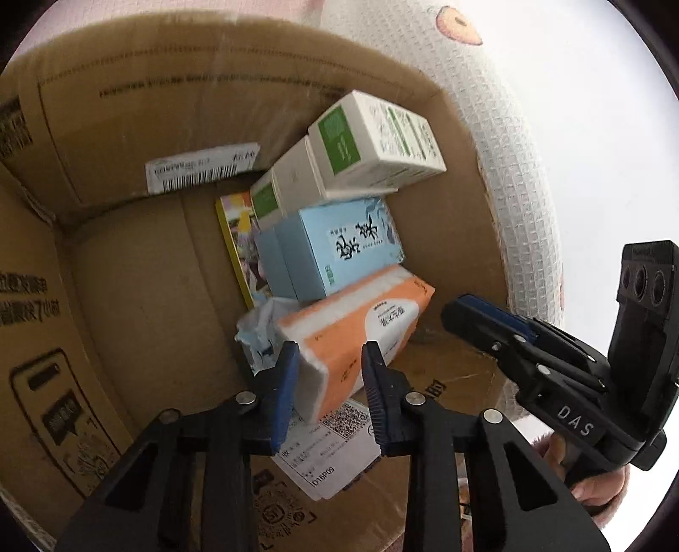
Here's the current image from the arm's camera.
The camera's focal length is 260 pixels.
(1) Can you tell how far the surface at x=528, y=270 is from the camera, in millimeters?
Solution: 182 mm
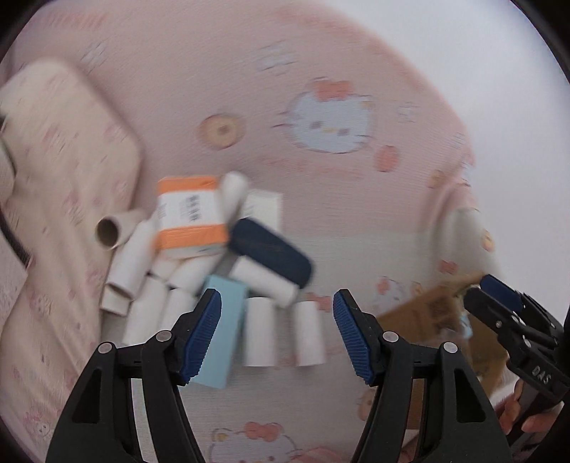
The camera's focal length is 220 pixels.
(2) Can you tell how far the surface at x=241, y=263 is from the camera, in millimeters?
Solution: 305 mm
